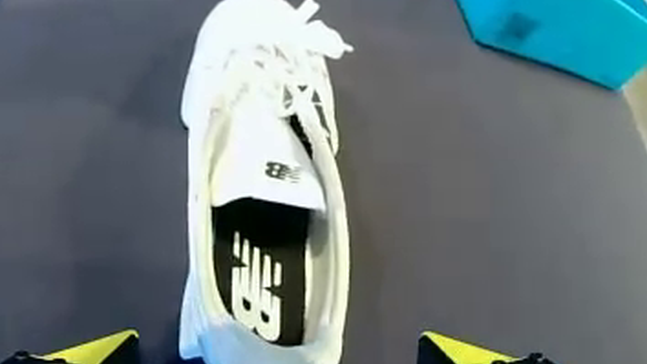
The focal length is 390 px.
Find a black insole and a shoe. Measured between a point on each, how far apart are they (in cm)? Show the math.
Black insole: at (262, 238), depth ≈ 22.0 cm
Shoe: at (265, 297), depth ≈ 20.9 cm
Gap across the image ≈ 3.2 cm
Depth gap = 22.0 - 20.9 = 1.1 cm
Straight-line distance = sqrt(gap across the image^2 + depth gap^2) = sqrt(3.2^2 + 1.1^2) = 3.4 cm
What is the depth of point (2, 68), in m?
0.28
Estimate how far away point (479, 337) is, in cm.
25.3
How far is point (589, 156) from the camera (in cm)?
34.5
